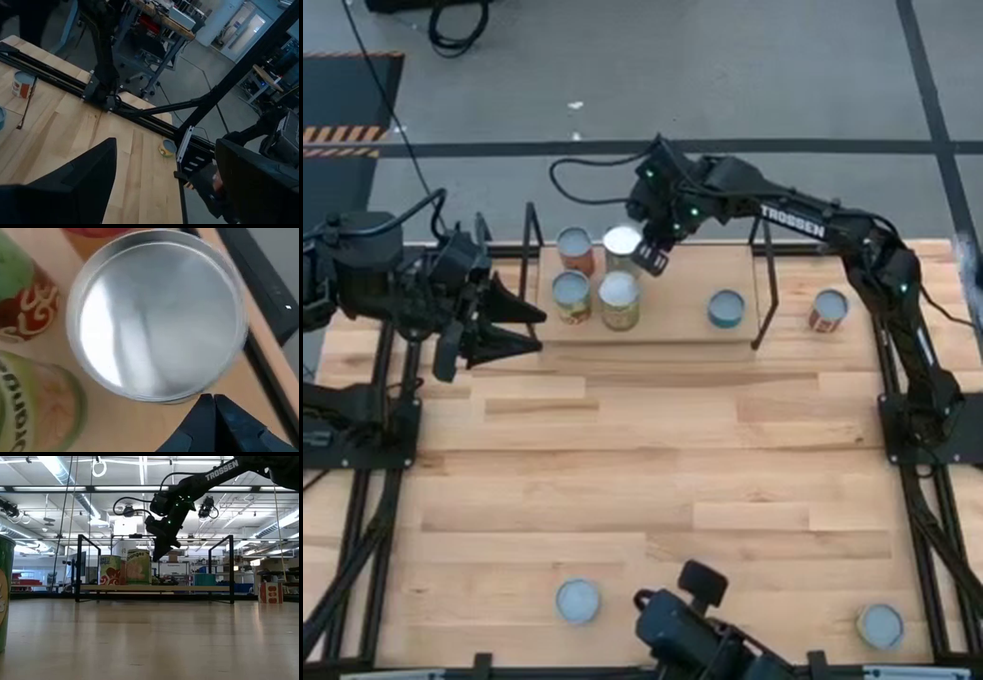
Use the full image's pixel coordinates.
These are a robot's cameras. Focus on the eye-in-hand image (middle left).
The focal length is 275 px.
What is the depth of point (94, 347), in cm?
10.6
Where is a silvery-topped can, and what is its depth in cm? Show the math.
Pixel: (157, 318)
Endpoints: (66, 316), (246, 316)
Apparent size = 246 - 66 = 180 px
Physical size: about 7.1 cm
Depth = focal length * physical size / apparent size = 275 * 7.1 / 180 = 10.8 cm
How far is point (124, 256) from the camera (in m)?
0.115
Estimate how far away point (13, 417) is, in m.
0.114
